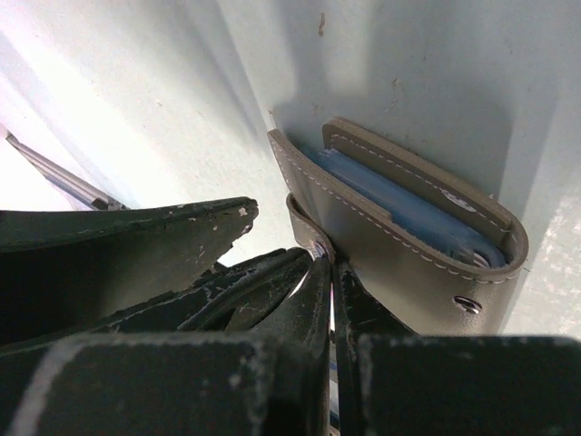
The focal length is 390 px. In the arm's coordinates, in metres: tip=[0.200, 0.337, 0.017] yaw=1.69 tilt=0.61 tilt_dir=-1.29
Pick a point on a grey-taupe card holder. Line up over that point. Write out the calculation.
Grey-taupe card holder: at (448, 295)
Spot straight below the gripper: (351, 241)
Offset right in the picture ≈ 0.041 m
Offset up in the picture ≈ 0.048 m, after correcting for the viewing angle (in raw pixels, the point is below the landing spot)
Picture right, in the arm's axes = (cos(yaw), sin(yaw)) = (cos(1.69), sin(1.69)) = (-0.119, 0.993)
Picture up, in the arm's axes = (-sin(yaw), cos(yaw)) = (-0.993, -0.119)
Move = offset right × picture right + offset up × picture up = 0.041 × (-0.119, 0.993) + 0.048 × (-0.993, -0.119) = (-0.053, 0.035) m
Goal = tip + move = (0.200, 0.337) + (-0.053, 0.035) = (0.147, 0.372) m
Distance to move = √((-0.053)² + 0.035²) = 0.064 m
Lined up before moving (within 0.02 m)? 0.064 ≥ 0.02, so no
